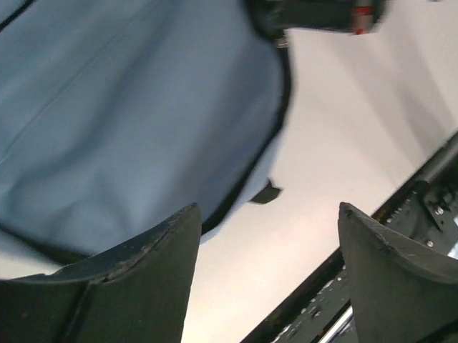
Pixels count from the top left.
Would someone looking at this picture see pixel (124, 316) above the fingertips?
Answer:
No.
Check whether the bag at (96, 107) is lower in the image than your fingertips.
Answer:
No.
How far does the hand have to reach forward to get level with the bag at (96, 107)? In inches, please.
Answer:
4.5 inches forward.
